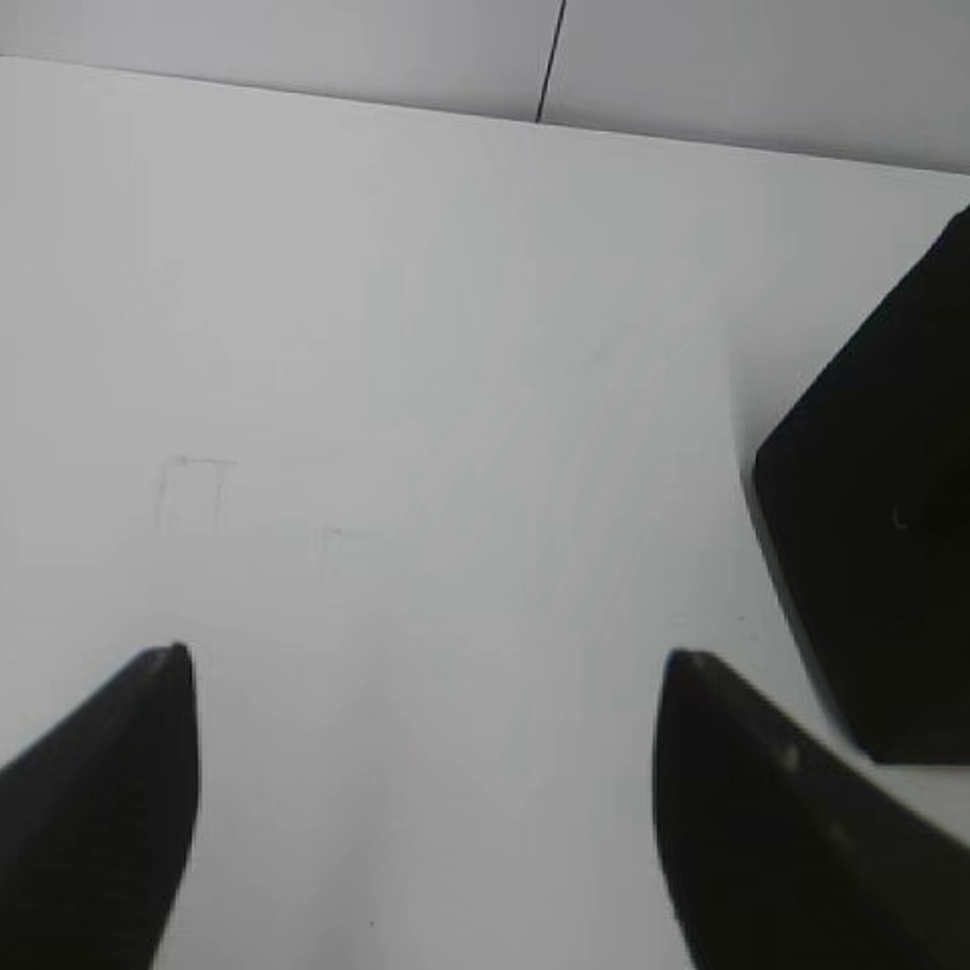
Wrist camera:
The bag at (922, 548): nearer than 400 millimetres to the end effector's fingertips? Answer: yep
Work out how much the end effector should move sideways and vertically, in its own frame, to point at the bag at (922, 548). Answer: right: 157 millimetres, then down: 65 millimetres
